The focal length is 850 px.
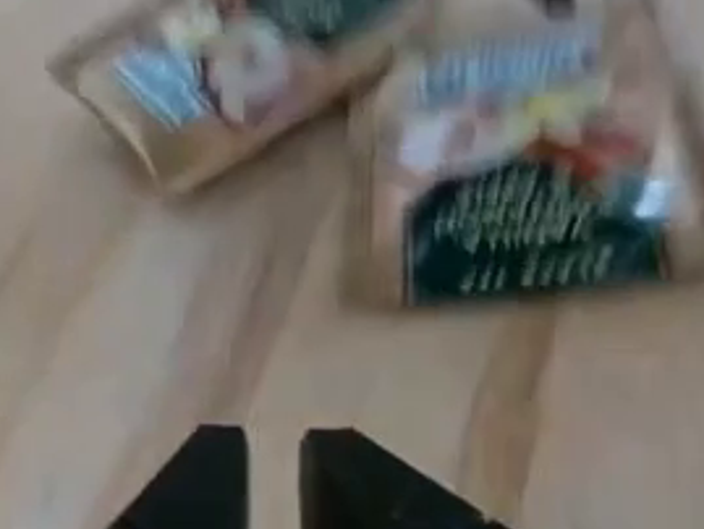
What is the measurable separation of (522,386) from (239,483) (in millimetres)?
71

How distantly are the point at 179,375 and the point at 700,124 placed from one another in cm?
10.8

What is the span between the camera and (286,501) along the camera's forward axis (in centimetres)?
13.7

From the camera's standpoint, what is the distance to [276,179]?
188mm

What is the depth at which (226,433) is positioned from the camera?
10.0 cm

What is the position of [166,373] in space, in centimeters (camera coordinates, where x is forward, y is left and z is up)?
(15.9, 3.6, -2.1)

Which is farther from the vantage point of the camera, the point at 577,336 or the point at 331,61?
the point at 331,61

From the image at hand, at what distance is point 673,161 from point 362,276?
2.35 inches

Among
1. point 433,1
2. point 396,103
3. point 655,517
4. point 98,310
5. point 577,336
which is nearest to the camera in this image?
point 655,517

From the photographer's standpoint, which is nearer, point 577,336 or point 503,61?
point 577,336

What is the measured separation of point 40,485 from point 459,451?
0.075 metres

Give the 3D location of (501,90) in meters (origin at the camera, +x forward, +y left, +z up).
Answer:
(0.192, -0.030, 0.037)

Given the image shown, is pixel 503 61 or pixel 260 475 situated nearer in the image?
pixel 260 475

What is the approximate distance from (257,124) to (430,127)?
4.0cm

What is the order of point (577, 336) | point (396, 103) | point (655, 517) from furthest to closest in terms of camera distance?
point (396, 103) > point (577, 336) > point (655, 517)

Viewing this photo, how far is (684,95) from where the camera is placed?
0.590 ft

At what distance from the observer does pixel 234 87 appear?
8.13 inches

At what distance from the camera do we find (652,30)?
7.63 inches

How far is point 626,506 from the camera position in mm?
128

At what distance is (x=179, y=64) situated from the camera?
0.691ft

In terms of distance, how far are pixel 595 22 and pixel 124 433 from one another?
13.4 centimetres

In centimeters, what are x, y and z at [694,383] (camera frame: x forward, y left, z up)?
(13.9, -5.0, -1.8)

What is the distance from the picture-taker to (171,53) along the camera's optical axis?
21.5 cm
